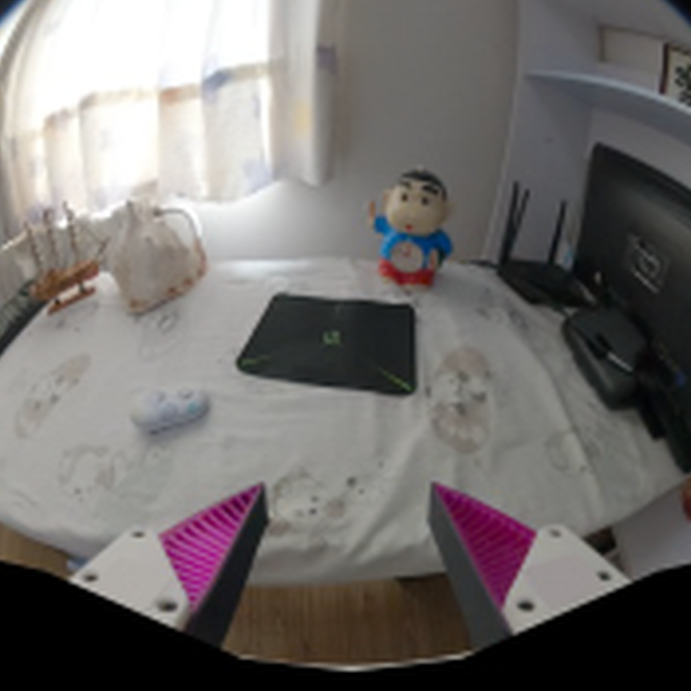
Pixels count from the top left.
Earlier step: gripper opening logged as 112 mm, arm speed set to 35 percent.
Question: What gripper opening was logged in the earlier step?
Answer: 112 mm

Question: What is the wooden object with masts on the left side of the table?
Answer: It is a model sailing ship.

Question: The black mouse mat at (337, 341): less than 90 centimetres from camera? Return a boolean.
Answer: true

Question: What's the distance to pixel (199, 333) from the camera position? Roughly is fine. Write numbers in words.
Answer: fifty-two centimetres

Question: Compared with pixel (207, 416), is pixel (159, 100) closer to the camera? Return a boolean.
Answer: false

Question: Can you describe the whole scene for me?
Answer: A table covered with a pale patterned cloth stands by a bright curtained window. On it are a flat black item in the middle, a cartoon figure, a model sailing ship, a cloth bag and a white controller-like object, with a monitor and a device with antennas on the right. The two jaws of a gripper reach in from the bottom.

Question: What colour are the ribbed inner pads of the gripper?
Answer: Bright pink or magenta

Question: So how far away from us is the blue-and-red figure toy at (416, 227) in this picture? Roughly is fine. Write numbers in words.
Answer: fifty-six centimetres

